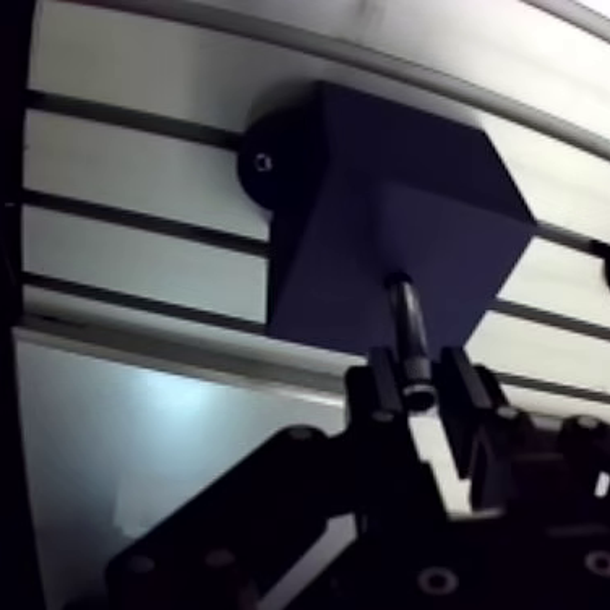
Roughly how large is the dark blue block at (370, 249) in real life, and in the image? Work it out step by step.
Physical size ≈ 9.9 cm
Opposite edges: (342, 353), (409, 107)
Size in the image = √((409 - 342)² + (353 - 107)²) = 255 px
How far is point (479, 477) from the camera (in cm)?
13.9
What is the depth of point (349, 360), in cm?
33.9
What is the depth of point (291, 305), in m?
0.216
